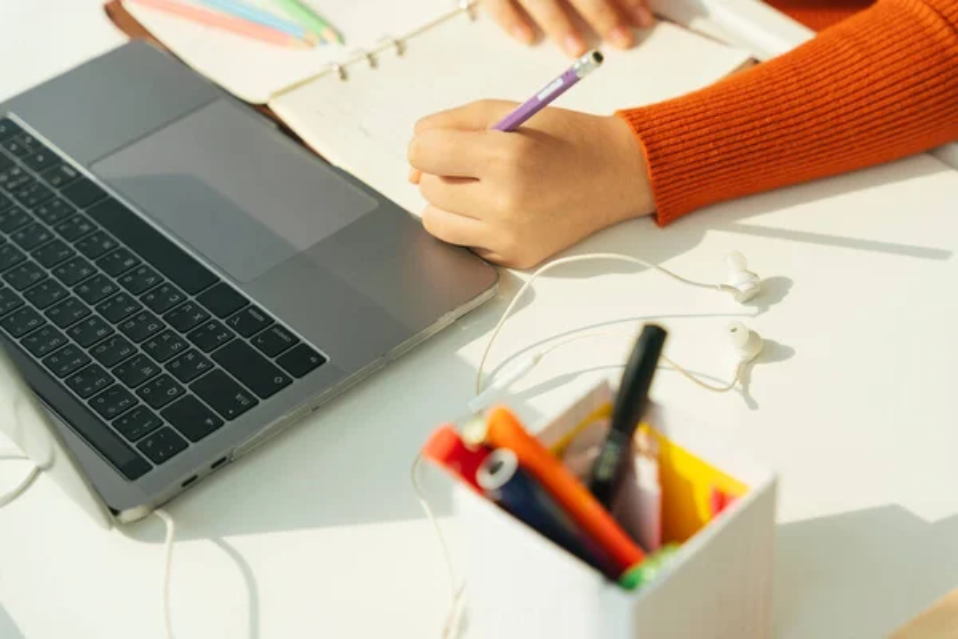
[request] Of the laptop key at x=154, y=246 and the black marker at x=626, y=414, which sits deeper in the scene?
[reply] laptop key
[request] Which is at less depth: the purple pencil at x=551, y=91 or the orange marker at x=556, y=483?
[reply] orange marker
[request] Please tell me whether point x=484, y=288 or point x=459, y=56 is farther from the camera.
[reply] point x=459, y=56
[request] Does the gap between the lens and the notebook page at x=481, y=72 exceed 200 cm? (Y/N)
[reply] N.
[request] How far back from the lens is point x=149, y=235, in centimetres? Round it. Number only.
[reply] 75
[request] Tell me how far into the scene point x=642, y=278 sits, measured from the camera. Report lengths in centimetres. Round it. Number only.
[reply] 73
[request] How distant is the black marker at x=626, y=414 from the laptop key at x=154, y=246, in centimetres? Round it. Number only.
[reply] 26
